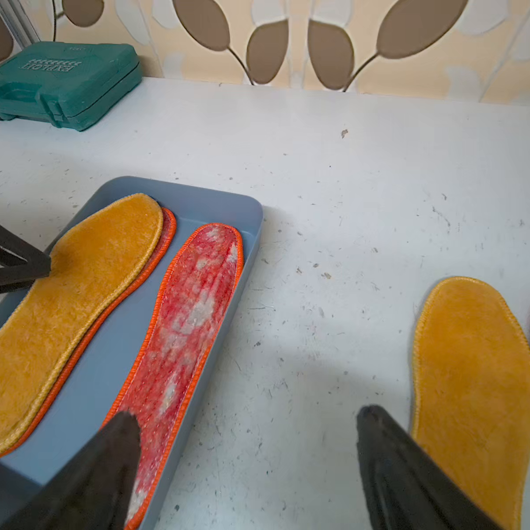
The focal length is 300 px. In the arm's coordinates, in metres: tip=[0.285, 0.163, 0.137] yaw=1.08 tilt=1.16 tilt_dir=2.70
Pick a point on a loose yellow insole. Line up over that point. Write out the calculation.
Loose yellow insole: pixel (473, 367)
Spot straight below the gripper: (266, 477)
Error right in the image ≈ 0.152 m
Error up in the image ≈ 0.060 m
Image right, in the arm's axes = (cos(yaw), sin(yaw)) = (cos(1.08), sin(1.08)) = (0.471, 0.882)
Image up, in the arm's axes = (-sin(yaw), cos(yaw)) = (-0.882, 0.471)
Move = error right × image right + error up × image up = 0.152 × (0.471, 0.882) + 0.060 × (-0.882, 0.471) = (0.019, 0.162) m
Target = tip + move = (0.285, 0.163) + (0.019, 0.162) = (0.304, 0.325) m
Distance to move = √(0.019² + 0.162²) = 0.163 m
Lined up before moving (within 0.02 m)? 0.163 ≥ 0.02, so no
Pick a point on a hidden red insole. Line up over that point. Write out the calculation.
Hidden red insole: pixel (167, 230)
Spot straight below the gripper: (266, 477)
Error right in the image ≈ -0.095 m
Error up in the image ≈ 0.202 m
Image right, in the arm's axes = (cos(yaw), sin(yaw)) = (cos(1.08), sin(1.08)) = (0.471, 0.882)
Image up, in the arm's axes = (-sin(yaw), cos(yaw)) = (-0.882, 0.471)
Move = error right × image right + error up × image up = -0.095 × (0.471, 0.882) + 0.202 × (-0.882, 0.471) = (-0.223, 0.011) m
Target = tip + move = (0.285, 0.163) + (-0.223, 0.011) = (0.062, 0.174) m
Distance to move = √((-0.223)² + 0.011²) = 0.223 m
Lined up before moving (within 0.02 m)? 0.223 ≥ 0.02, so no
